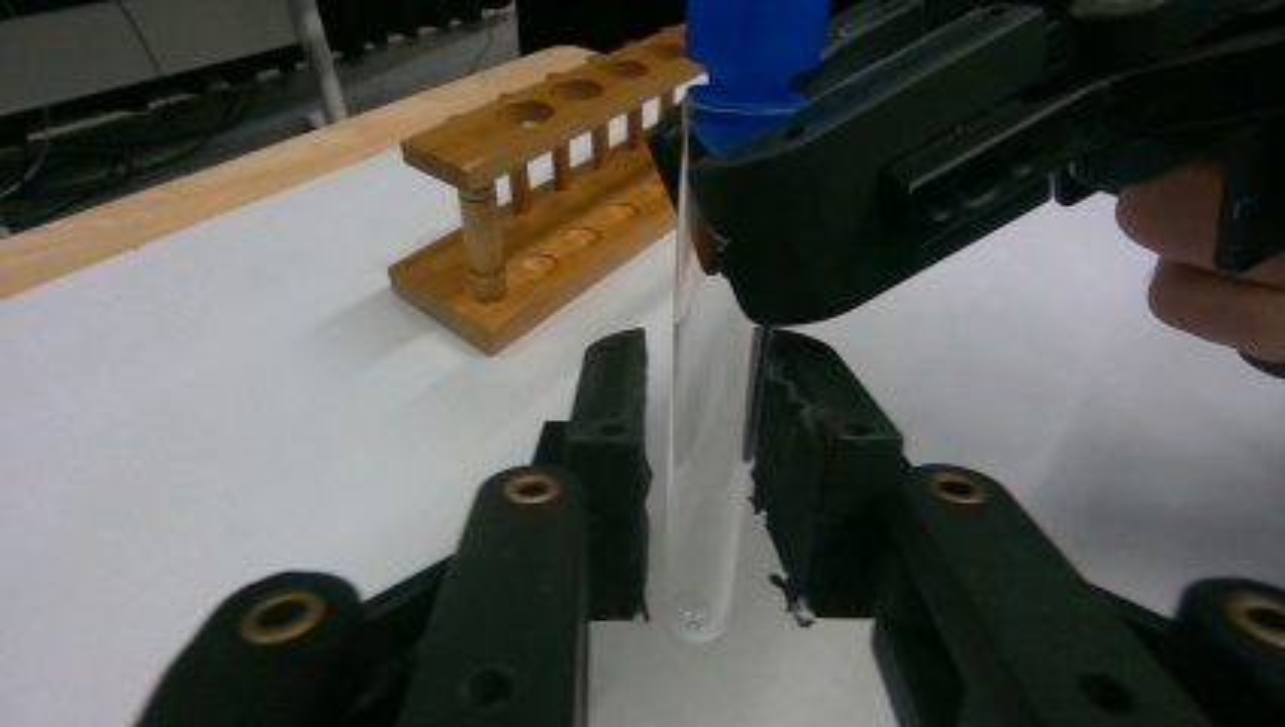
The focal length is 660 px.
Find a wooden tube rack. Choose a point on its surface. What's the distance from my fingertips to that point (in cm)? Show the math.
Where the fingertips would meet: pixel (698, 408), depth ≈ 11.4 cm
Wooden tube rack: pixel (531, 249), depth ≈ 30.9 cm
Forward = object depth − fingertip depth = 30.9 − 11.4 = 19.5 cm
Right of the fingertips ≈ -6.1 cm
Down from the fingertips ≈ -6.2 cm
Total distance = √(forward² + right² + down²) = √(19.5² + (-6.1)² + (-6.2)²) = 21.4 cm
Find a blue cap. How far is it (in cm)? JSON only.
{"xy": [756, 37], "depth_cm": 8.0}
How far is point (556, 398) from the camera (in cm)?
26.2
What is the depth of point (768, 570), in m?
0.212
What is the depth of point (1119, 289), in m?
0.328
